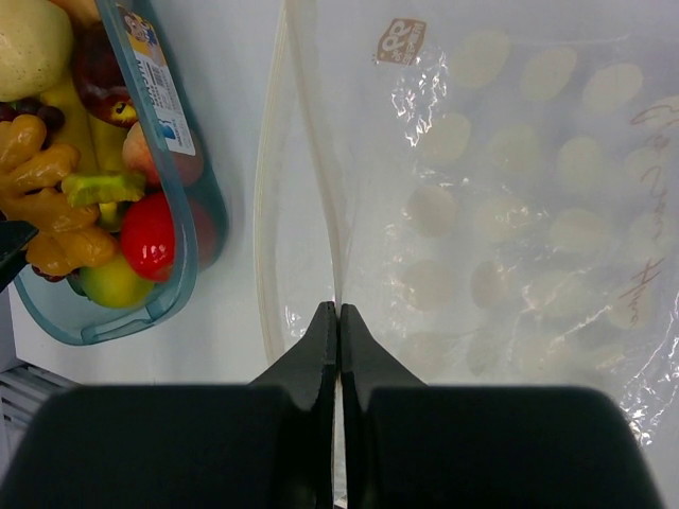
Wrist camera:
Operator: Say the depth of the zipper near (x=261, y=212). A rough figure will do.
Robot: Roughly 375 mm.
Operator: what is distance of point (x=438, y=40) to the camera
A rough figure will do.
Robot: Roughly 286 mm.
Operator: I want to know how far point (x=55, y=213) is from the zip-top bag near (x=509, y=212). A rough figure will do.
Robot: Roughly 356 mm.
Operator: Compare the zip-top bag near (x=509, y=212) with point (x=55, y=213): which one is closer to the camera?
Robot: The zip-top bag near (x=509, y=212).
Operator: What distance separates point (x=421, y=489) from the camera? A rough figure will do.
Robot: Roughly 29 mm.
